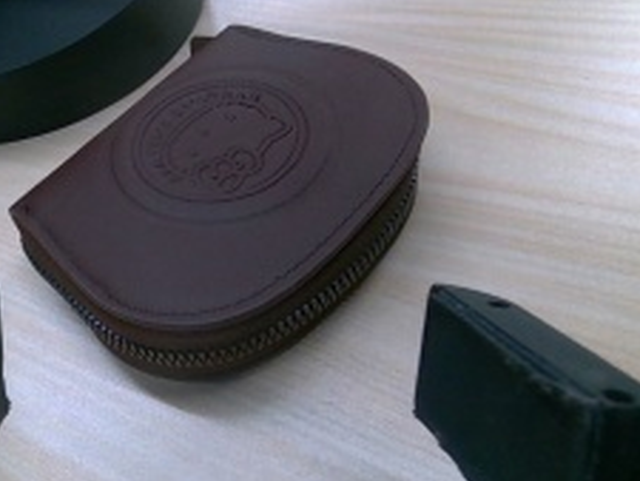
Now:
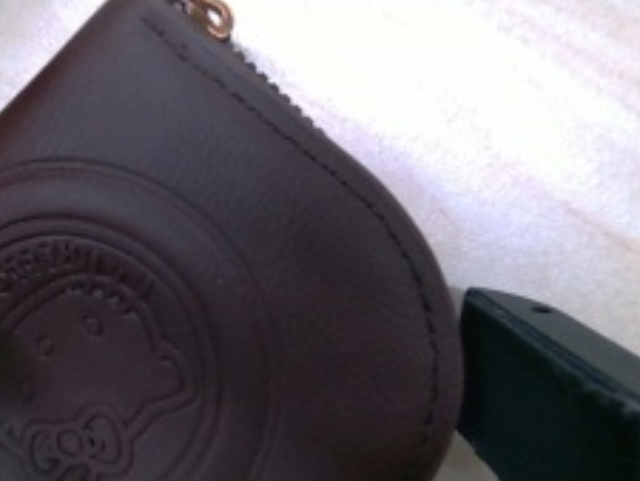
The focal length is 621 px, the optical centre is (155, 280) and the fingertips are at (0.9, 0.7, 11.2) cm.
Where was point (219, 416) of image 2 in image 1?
[309, 134]
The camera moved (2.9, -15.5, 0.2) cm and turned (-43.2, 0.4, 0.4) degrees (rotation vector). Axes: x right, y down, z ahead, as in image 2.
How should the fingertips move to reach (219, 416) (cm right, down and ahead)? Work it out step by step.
Same point in image 1: (309, 134)
Lens distortion: small
Without the rotation = (309, 134) rotated by (43.2, -0.4, -0.4) degrees = (415, -657)
Parallax in y = -657 − 416 = -1073 px
Pixels from centre = -657 − 280 = -937 px
Depth = (focal length × move down − pixels from centre × move ahead) ÷ parallax = (621 × (-15.5) − (-937) × 0.2) ÷ (-1073) = (-9625.5 − (-187.4)) ÷ (-1073) = -9438.1 ÷ (-1073) = 8.8 cm
Right of the camera = (x − centre x) × depth ÷ focal length = (219 − 155) × 8.8 ÷ 621 = 0.9 cm
Down from the camera = (y − centre y) × depth ÷ focal length = (416 − 280) × 8.8 ÷ 621 = 1.9 cm
Offset = (right, down, depth) − fingertips = (0.9, 1.9, 8.8) − (0.9, 0.7, 11.2) = (0.0, 1.2, -2.4) cm
Is that point where the fingertips would close? maybe
